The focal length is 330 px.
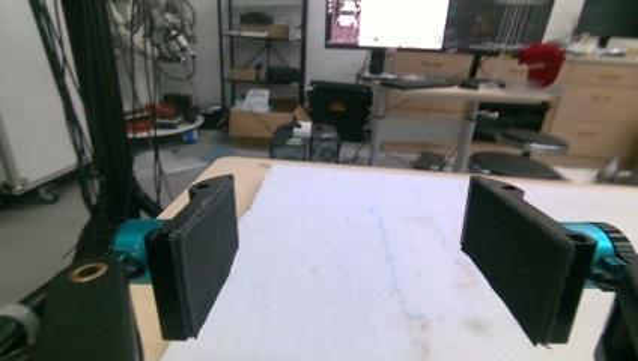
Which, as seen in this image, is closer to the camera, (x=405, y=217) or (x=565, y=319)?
(x=565, y=319)

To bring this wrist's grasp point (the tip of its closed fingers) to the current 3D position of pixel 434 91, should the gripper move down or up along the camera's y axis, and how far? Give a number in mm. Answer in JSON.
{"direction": "up", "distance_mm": 407}

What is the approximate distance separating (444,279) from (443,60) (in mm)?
2616

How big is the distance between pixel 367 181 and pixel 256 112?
88.28 inches

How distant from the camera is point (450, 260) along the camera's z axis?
267mm

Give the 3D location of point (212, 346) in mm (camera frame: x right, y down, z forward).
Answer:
(-59, 92, 180)

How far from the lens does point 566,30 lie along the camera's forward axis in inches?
108.79

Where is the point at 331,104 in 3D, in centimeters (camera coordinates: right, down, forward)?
(11.0, -66.4, 286.3)

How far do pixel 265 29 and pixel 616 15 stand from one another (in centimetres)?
292.7

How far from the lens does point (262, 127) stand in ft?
8.42

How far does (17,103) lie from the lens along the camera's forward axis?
151.7 centimetres

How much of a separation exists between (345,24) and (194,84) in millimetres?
2008

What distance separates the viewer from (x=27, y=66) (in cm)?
155.4

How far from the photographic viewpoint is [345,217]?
32.4 cm

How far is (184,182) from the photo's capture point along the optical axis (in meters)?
1.98

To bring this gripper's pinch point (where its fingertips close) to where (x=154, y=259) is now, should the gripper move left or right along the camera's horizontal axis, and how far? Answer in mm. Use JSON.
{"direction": "left", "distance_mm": 44}

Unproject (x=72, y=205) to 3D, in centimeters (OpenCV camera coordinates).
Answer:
(-130.0, 13.2, 171.0)

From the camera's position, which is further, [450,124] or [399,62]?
[399,62]

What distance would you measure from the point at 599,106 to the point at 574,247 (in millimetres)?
3345

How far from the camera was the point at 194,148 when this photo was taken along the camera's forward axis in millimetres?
2602

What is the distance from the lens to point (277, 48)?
3.17 meters

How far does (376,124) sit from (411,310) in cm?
175.3

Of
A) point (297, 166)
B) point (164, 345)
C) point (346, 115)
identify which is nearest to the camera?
point (164, 345)

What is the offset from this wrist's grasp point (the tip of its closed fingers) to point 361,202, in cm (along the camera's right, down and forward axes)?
(3.7, 1.7, 24.4)

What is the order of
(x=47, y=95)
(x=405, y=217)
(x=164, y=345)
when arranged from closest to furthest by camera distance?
(x=164, y=345)
(x=405, y=217)
(x=47, y=95)

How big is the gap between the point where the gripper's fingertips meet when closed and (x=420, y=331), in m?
0.13

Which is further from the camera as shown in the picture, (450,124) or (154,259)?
(450,124)
